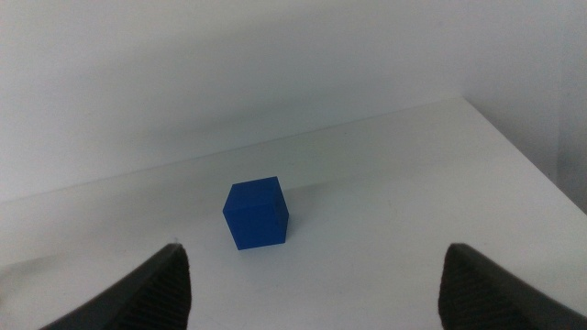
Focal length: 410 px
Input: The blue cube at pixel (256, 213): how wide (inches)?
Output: 2.5 in
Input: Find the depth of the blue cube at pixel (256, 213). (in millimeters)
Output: 399 mm
